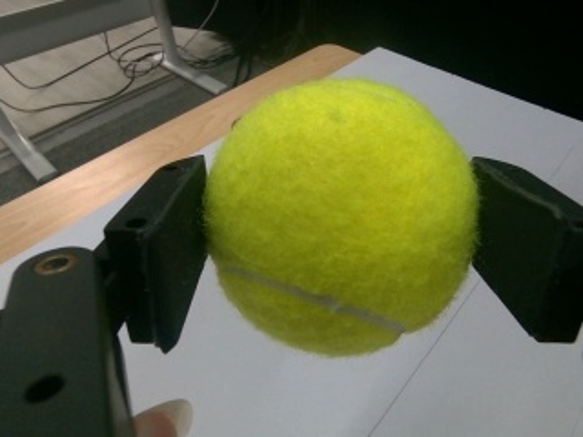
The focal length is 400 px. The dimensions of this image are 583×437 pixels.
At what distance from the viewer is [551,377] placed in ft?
0.832

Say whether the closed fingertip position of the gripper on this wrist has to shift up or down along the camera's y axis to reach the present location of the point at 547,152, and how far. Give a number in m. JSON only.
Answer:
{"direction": "up", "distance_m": 0.068}

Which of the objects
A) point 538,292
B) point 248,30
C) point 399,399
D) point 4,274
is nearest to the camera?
point 538,292

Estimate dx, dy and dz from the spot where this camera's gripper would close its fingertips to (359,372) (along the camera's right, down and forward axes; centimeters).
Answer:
(3.5, 10.7, 15.2)

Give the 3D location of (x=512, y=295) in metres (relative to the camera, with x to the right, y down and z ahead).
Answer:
(0.052, 0.018, 0.089)

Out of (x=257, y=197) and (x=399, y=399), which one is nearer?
(x=257, y=197)

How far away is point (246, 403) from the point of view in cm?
24.8

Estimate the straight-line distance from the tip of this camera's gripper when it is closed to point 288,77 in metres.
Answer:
0.518

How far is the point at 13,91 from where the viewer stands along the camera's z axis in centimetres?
189.8

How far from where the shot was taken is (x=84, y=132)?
1.674m

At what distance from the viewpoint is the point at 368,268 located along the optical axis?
85mm

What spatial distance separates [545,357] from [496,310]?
0.043 meters

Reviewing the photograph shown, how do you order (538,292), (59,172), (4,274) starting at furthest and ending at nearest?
(59,172), (4,274), (538,292)

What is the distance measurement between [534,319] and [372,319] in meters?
0.035

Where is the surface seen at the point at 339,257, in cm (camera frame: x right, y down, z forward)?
(1.1, 0.8, 8.5)

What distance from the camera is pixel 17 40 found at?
147.4 cm

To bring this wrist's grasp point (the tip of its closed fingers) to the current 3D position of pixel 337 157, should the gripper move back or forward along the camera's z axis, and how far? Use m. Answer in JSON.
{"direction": "back", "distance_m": 0.023}

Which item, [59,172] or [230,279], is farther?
[59,172]

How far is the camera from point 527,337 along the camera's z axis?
27.3 centimetres

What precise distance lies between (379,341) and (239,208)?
0.047 meters

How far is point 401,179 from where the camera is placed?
0.278ft

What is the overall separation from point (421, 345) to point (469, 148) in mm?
248

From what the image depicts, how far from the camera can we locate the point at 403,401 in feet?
0.808

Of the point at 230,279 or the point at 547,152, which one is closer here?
the point at 230,279

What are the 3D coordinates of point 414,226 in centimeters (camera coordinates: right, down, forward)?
(2.7, 0.2, 8.5)

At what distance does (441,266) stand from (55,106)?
209.7 centimetres

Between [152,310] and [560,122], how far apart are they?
1.730 ft
